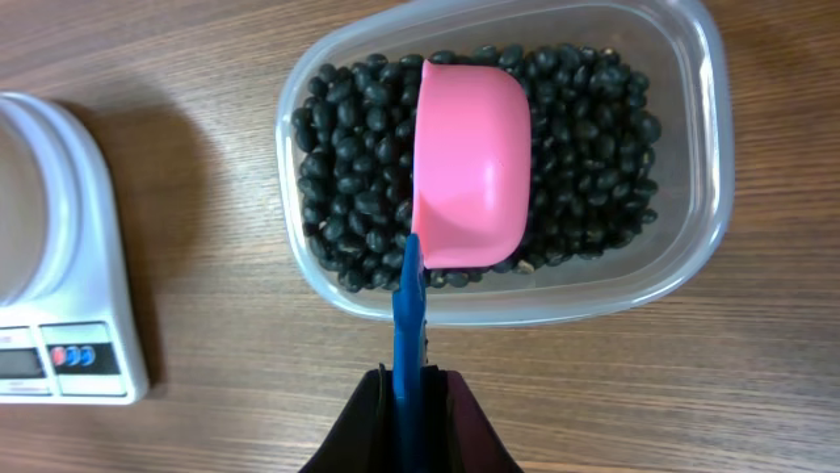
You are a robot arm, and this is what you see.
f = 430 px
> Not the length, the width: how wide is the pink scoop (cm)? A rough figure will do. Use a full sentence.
The estimated width of the pink scoop is 4 centimetres.
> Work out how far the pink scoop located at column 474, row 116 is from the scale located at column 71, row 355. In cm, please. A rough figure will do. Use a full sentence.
The distance separating the pink scoop located at column 474, row 116 and the scale located at column 71, row 355 is roughly 33 centimetres.
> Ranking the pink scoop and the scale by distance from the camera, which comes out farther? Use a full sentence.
Comparing the scale and the pink scoop, the more distant object is the scale.
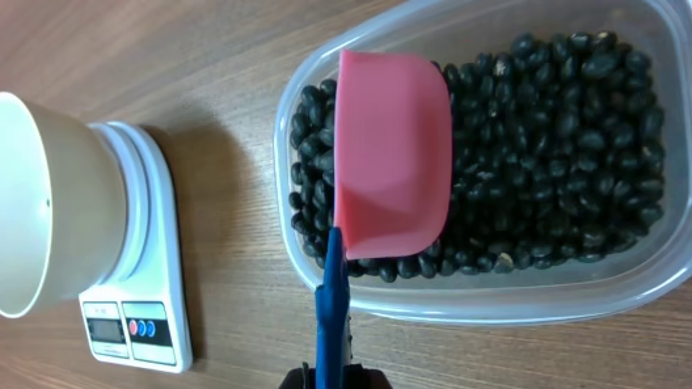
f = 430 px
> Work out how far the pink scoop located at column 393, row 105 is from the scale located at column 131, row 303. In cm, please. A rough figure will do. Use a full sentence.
The distance separating the pink scoop located at column 393, row 105 and the scale located at column 131, row 303 is roughly 32 centimetres.
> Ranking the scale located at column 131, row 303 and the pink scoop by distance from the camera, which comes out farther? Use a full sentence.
Comparing the pink scoop and the scale located at column 131, row 303, the more distant object is the scale.
